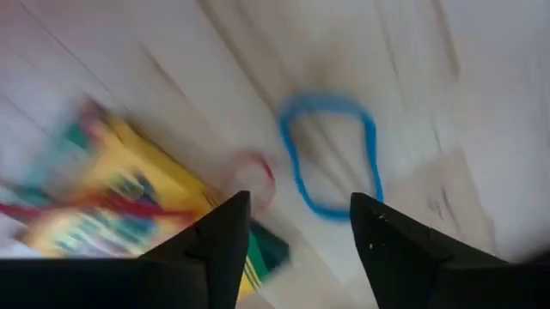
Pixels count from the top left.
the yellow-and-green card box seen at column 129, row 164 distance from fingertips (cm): 7
